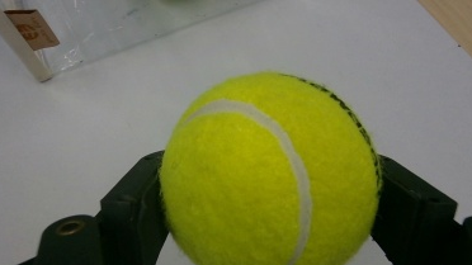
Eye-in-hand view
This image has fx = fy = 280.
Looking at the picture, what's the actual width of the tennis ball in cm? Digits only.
5.7
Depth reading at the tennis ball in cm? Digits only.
6.2
